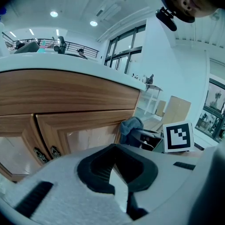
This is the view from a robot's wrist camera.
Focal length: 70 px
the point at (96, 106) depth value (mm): 147
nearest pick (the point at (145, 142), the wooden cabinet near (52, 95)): wooden cabinet near (52, 95)
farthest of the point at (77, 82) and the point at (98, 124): point at (98, 124)
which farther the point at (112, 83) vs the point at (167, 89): point at (167, 89)
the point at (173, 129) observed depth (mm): 113
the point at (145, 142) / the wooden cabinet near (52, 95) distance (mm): 248
